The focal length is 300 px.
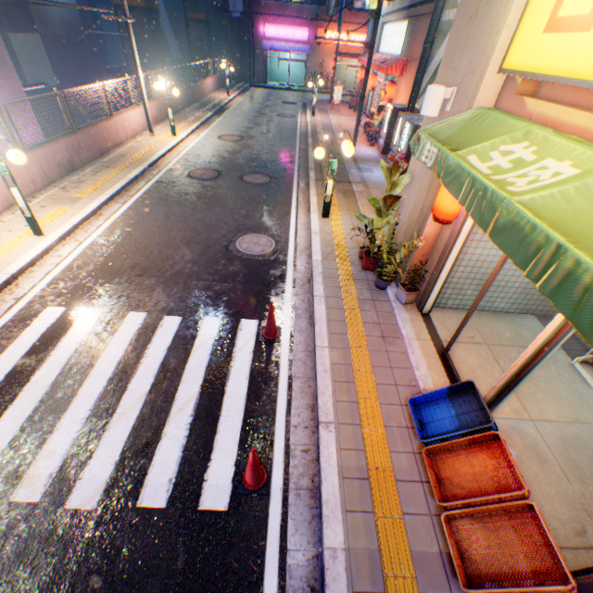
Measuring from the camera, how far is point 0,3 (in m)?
18.2

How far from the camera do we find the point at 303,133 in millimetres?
18094

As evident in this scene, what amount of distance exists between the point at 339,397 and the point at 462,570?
2.22m

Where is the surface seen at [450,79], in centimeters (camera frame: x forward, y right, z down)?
(496, 258, -363)

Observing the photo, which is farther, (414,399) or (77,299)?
(77,299)

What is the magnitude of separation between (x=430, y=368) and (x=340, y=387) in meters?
1.67

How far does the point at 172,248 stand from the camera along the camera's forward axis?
7.61 meters

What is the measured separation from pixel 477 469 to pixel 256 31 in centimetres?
4063

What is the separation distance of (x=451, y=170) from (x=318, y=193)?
25.3ft

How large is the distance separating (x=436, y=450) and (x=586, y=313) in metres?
2.90

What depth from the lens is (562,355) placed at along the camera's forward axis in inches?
219

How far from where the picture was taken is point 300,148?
15.6 meters

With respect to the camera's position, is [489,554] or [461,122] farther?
[461,122]

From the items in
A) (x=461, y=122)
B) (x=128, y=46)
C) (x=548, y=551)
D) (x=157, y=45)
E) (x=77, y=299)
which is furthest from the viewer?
(x=157, y=45)

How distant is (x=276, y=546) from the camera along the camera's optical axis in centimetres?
331

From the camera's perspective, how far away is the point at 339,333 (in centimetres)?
555

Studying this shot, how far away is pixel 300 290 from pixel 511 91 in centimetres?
469

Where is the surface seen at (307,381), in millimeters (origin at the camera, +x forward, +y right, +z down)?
(4930, 177, 1410)

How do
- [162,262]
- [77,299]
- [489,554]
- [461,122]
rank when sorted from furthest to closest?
[162,262] > [77,299] > [461,122] > [489,554]

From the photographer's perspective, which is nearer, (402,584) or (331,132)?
(402,584)

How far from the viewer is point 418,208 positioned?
5867mm

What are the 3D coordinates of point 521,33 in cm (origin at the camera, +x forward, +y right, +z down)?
(359, 272, -318)

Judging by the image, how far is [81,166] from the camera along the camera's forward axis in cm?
1054
